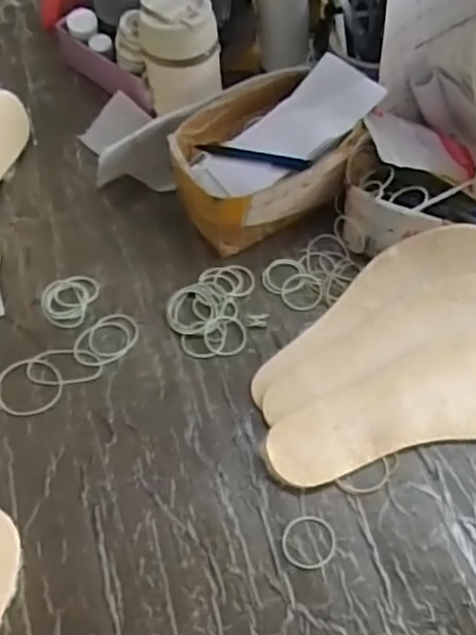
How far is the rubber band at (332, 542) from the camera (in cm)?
52.5
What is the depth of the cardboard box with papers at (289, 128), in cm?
69.6
